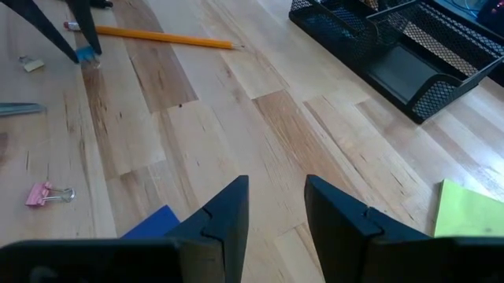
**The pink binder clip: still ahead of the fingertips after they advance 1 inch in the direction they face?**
yes

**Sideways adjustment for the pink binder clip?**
left: 6.0 inches

